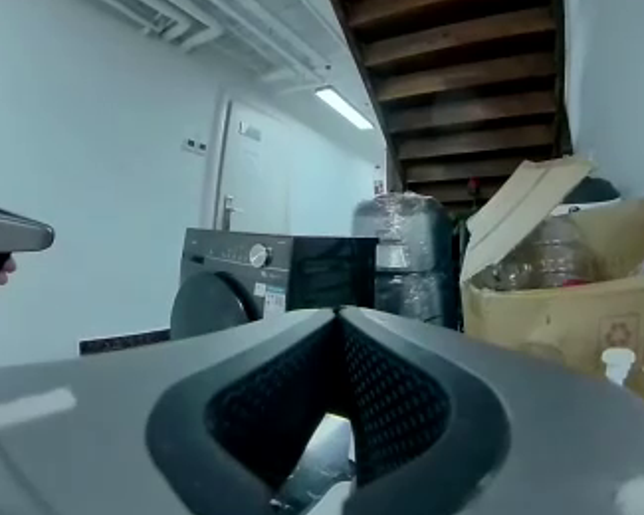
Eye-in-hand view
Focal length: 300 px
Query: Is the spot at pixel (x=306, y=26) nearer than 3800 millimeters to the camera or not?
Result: Yes.
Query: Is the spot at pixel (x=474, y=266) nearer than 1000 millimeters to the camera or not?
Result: Yes.
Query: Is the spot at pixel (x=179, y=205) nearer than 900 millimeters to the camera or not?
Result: No.
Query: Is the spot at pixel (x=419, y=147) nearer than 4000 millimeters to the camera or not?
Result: Yes.
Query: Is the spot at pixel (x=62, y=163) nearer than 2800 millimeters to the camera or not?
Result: Yes.
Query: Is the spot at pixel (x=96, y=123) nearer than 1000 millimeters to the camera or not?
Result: No.
